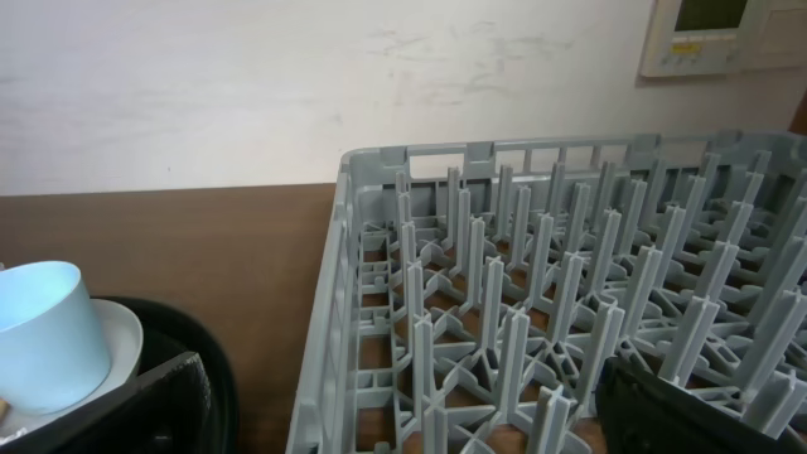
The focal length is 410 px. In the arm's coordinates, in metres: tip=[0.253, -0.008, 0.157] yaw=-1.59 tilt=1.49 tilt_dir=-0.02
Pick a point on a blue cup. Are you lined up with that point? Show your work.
Blue cup: at (54, 351)
Where the gripper would land, going straight down: below the image
Error right in the image ≈ -0.221 m
Error up in the image ≈ 0.117 m
Image right, in the arm's axes = (cos(yaw), sin(yaw)) = (cos(-1.59), sin(-1.59)) = (-0.019, -1.000)
Image up, in the arm's axes = (-sin(yaw), cos(yaw)) = (1.000, -0.019)
Move = error right × image right + error up × image up = -0.221 × (-0.019, -1.000) + 0.117 × (1.000, -0.019) = (0.121, 0.219) m
New position = tip + move = (0.253, -0.008) + (0.121, 0.219) = (0.374, 0.211) m
Distance to move = √(0.121² + 0.219²) = 0.250 m
Lined up (within 0.02 m)? 0.250 ≥ 0.02, so no
